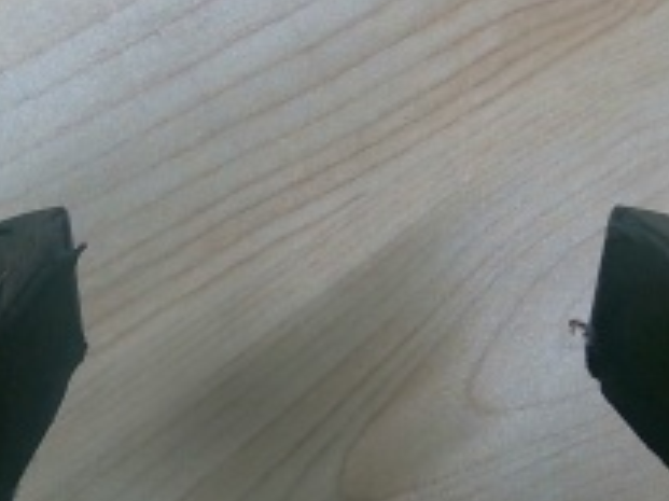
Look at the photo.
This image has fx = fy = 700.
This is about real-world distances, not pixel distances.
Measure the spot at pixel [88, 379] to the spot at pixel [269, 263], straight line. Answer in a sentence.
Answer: The 3D distance between the spot at pixel [88, 379] and the spot at pixel [269, 263] comes to 4.0 cm.
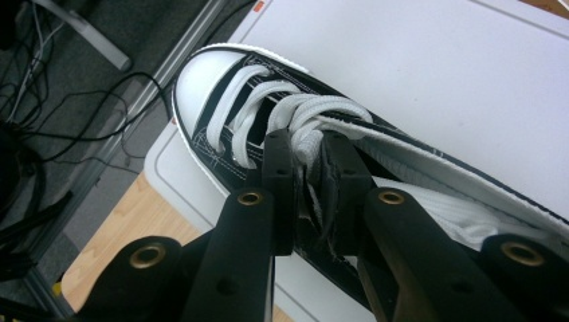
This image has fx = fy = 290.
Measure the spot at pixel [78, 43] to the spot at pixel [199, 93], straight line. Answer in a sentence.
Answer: The 3D distance between the spot at pixel [78, 43] and the spot at pixel [199, 93] comes to 165.9 cm.
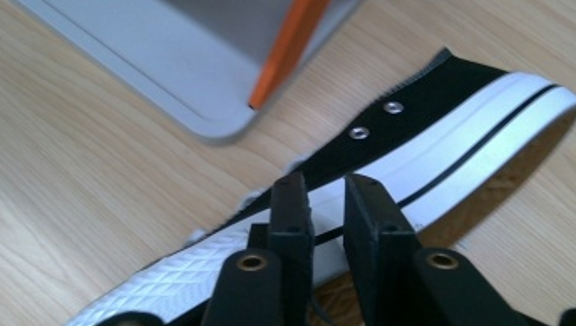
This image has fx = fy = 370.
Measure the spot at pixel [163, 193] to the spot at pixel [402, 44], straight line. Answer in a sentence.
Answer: The 3D distance between the spot at pixel [163, 193] and the spot at pixel [402, 44] comes to 17.8 cm.
